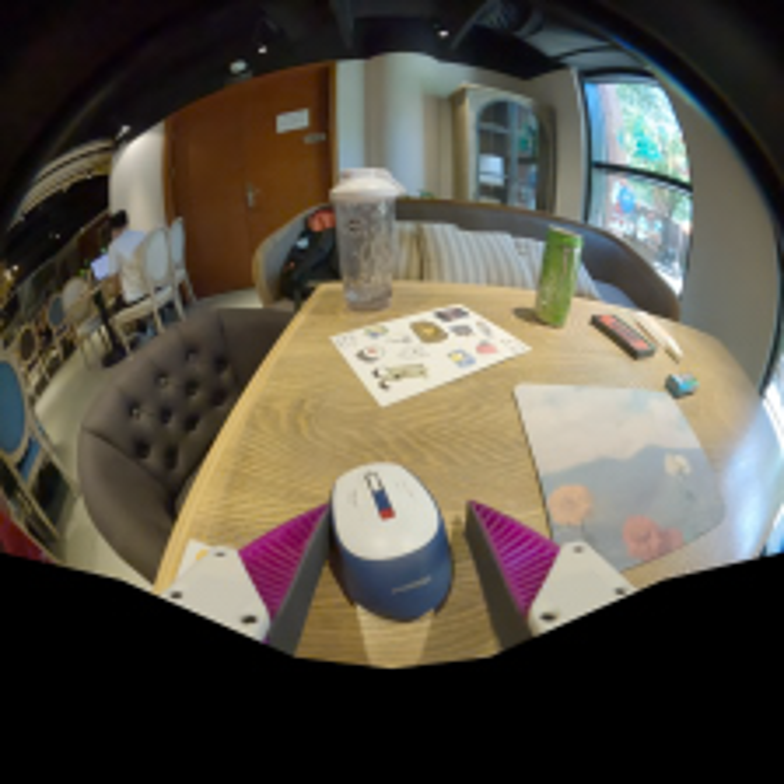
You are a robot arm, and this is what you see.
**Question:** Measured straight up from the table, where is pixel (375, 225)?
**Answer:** 0.134 metres

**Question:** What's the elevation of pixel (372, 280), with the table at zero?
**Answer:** 0.051 metres

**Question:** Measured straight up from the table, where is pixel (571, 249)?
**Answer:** 0.127 metres

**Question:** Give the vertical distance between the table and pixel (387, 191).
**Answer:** 0.182 metres

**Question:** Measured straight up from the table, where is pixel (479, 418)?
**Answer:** 0.000 metres

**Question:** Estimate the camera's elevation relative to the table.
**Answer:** 0.197 metres

